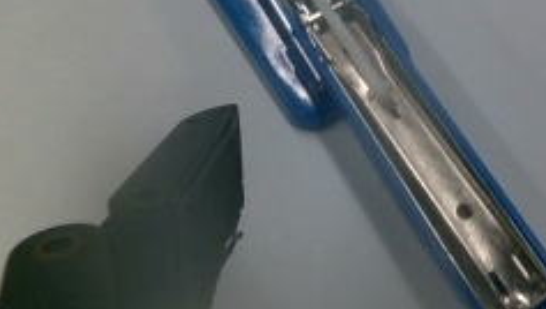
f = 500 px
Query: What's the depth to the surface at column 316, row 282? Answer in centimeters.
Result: 16.3 cm, roughly.
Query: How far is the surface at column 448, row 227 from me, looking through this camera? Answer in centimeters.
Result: Somewhere near 12.9 cm.
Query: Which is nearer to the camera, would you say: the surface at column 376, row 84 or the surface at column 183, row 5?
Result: Closer: the surface at column 376, row 84
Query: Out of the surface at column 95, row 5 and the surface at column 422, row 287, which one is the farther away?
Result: That's the surface at column 95, row 5.
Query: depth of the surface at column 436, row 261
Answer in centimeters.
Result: Roughly 13.4 cm.
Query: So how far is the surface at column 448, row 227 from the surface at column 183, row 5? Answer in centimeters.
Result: Around 13.1 cm.
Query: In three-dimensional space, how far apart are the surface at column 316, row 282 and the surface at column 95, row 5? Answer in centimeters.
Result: Around 13.5 cm.
